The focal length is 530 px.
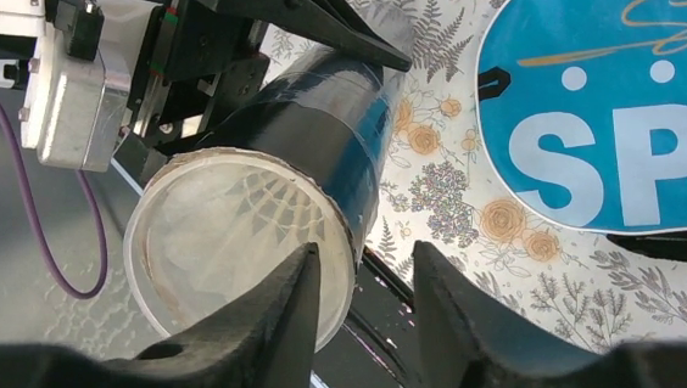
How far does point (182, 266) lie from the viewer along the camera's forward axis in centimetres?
16.1

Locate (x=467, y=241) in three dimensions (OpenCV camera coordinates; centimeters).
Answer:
(11.7, 4.5, 49.4)

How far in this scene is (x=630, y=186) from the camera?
1.424 ft

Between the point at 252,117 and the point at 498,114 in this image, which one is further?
the point at 498,114

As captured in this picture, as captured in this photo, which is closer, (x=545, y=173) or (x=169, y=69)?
(x=169, y=69)

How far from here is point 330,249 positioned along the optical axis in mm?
151

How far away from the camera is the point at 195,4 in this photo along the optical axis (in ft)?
0.738

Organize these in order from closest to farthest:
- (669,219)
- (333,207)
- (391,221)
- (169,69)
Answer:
(333,207)
(169,69)
(669,219)
(391,221)

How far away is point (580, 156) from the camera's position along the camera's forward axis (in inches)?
17.60

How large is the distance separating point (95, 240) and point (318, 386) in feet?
1.006

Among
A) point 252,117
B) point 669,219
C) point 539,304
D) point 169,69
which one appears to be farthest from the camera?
point 539,304

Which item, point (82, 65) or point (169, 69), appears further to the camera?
point (169, 69)

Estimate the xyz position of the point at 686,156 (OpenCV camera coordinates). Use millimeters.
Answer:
(285, -31, 422)

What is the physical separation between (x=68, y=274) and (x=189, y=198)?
56.2 centimetres

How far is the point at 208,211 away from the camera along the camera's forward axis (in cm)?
15.7

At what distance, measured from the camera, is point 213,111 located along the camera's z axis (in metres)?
0.284

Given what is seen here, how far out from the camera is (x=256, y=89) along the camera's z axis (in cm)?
31.8

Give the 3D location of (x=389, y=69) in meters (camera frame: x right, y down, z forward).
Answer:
(0.026, -0.069, 0.292)

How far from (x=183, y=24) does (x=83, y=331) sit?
0.524 metres

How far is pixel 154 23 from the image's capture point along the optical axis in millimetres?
228

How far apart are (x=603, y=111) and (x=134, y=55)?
1.251ft

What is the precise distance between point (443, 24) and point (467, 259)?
0.737 ft

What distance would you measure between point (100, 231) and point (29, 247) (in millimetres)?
119
